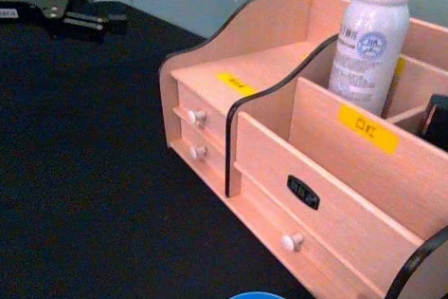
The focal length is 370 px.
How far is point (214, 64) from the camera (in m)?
0.37
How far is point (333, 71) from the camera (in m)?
0.28
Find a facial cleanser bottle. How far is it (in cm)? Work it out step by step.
Pixel: (376, 18)
Edges: (342, 23), (403, 42)
Apparent span = sqrt((403 - 342)^2 + (42 - 23)^2) = 64 px
Real span: about 4.2 cm
Distance from the camera = focal length * real span / apparent span = 370 * 4.2 / 64 = 24.3 cm
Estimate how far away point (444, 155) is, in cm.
21.4
